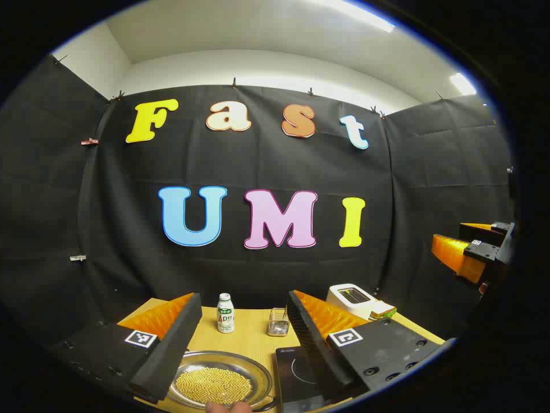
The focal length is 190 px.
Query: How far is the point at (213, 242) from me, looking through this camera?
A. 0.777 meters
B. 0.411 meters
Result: A.
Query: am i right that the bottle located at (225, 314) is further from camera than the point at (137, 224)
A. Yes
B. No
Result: B.
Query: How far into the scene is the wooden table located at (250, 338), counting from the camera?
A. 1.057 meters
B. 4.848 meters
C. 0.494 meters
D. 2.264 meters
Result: C.
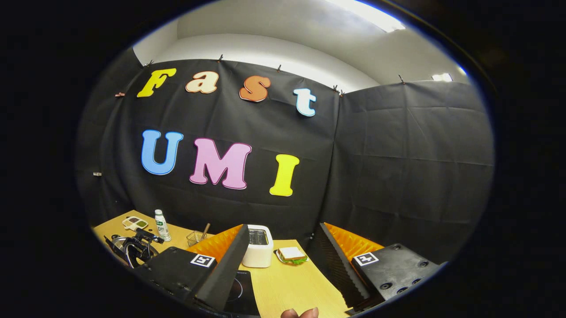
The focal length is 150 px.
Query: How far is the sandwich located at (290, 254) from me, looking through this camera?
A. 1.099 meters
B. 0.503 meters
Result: B.
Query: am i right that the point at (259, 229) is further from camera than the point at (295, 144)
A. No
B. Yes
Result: A.
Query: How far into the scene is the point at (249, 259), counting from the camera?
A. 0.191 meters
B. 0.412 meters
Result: B.
